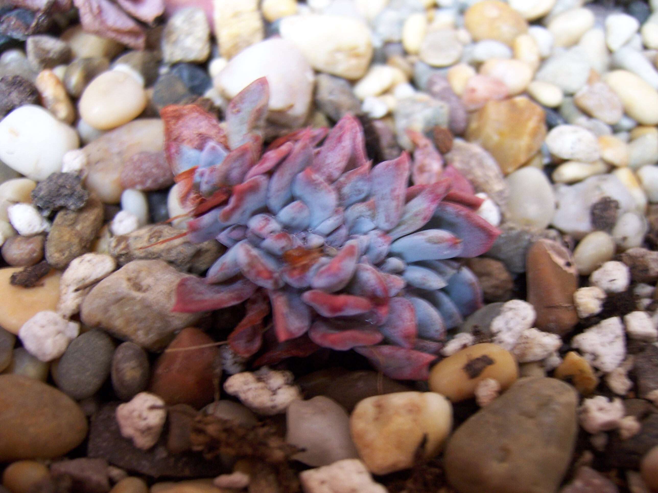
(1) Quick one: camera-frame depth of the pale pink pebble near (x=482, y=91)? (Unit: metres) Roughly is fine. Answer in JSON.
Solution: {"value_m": 0.20}
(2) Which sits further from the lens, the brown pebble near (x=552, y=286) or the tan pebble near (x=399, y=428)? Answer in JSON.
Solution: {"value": "brown pebble"}
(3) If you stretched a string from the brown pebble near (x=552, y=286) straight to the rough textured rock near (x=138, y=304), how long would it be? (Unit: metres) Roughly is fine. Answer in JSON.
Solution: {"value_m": 0.10}
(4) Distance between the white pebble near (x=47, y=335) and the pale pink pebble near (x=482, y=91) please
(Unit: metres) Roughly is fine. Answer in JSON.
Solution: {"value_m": 0.15}
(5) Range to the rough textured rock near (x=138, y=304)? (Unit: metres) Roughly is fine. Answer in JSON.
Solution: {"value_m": 0.14}
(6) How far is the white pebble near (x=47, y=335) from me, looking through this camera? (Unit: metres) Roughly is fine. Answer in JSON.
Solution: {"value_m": 0.14}
